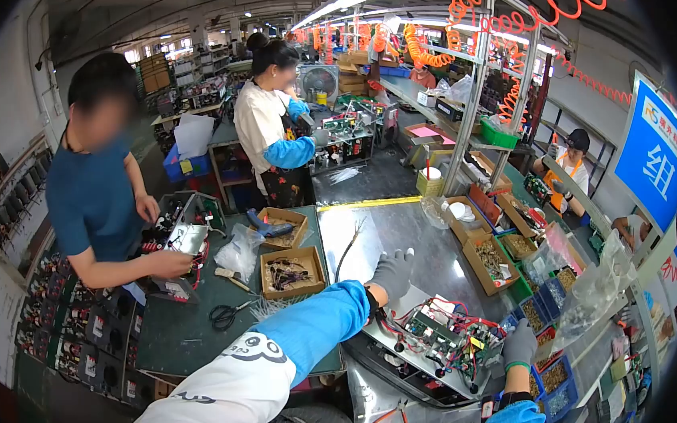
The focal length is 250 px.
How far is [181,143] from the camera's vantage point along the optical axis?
73.20 inches

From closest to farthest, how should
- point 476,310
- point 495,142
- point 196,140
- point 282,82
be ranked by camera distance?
point 476,310, point 495,142, point 282,82, point 196,140

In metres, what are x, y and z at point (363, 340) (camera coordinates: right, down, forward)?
(0.082, 0.397, 0.681)

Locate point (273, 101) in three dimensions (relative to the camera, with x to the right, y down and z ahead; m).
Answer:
(-0.294, -0.511, 1.027)

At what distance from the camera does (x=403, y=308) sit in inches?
23.68

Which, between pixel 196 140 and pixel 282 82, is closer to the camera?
pixel 282 82

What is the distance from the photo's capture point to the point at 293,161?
3.541ft

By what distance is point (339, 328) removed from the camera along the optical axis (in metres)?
0.34

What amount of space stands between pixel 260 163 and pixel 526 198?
1654mm

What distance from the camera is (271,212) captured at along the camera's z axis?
107.9 cm

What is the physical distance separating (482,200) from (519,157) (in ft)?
5.26

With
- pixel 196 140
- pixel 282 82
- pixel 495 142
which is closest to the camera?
pixel 495 142

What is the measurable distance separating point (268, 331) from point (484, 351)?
1.794ft

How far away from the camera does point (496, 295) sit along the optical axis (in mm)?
830

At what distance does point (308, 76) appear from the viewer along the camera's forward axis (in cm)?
207.0

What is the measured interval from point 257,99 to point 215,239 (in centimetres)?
62.7

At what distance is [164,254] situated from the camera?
1.694 ft

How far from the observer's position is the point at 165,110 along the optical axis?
2168 millimetres

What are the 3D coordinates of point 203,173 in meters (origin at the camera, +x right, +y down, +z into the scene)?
(-1.093, -0.321, 1.763)

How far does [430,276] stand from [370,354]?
39.8 cm

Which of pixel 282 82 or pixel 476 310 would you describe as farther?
pixel 282 82

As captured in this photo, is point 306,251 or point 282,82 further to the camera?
point 282,82

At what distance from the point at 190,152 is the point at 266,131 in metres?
1.48
